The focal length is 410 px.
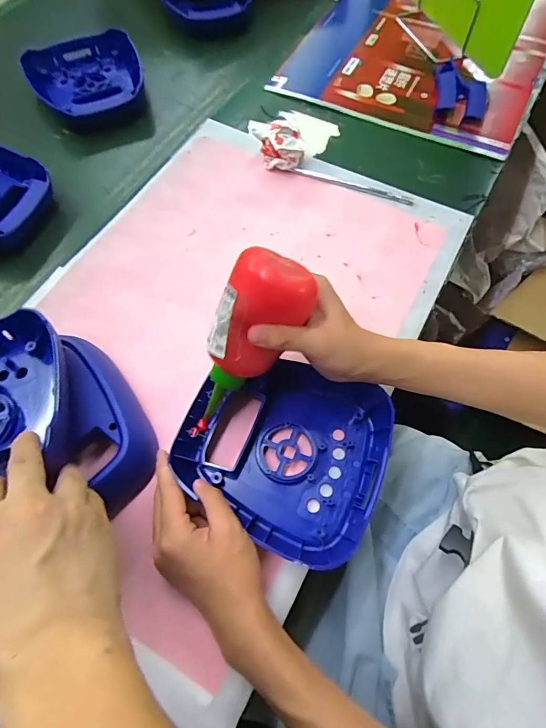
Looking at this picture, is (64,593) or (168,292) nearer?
(64,593)

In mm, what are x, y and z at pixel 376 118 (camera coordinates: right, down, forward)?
(153, -364, 615)

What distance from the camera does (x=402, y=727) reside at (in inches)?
15.72

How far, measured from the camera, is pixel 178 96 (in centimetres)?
63.6

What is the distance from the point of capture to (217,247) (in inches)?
20.17

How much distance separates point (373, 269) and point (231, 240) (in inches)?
7.02

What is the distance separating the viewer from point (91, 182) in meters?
0.58

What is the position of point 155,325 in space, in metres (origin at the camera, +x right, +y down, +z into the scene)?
(-0.134, -0.044, 0.472)

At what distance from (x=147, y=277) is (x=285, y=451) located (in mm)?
267

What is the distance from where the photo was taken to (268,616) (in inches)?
12.03

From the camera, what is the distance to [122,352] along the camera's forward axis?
1.496 ft

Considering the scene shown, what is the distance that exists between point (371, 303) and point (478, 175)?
272 mm

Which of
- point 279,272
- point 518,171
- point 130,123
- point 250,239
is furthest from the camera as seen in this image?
point 518,171

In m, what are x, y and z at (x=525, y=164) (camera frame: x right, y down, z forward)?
(0.552, -0.436, 0.907)

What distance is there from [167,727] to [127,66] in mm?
807

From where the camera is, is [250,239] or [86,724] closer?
[86,724]

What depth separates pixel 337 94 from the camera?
63.0cm

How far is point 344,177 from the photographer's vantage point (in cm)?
55.9

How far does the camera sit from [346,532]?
36.0 cm

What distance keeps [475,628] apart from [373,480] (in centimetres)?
14.0

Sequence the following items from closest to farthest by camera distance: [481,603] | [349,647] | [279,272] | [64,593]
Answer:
[64,593], [279,272], [481,603], [349,647]

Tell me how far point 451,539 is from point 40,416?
1.359 ft

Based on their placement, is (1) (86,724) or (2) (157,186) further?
(2) (157,186)
